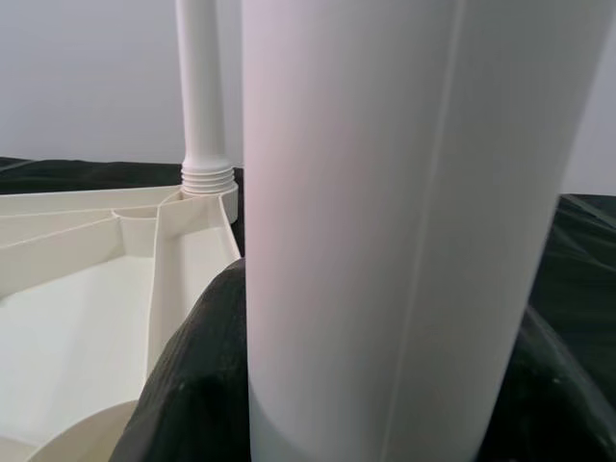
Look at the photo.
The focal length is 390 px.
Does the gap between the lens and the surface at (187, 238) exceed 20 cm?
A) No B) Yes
B
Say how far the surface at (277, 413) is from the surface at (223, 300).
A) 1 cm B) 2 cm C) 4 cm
B
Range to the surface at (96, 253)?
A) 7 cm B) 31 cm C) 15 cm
B
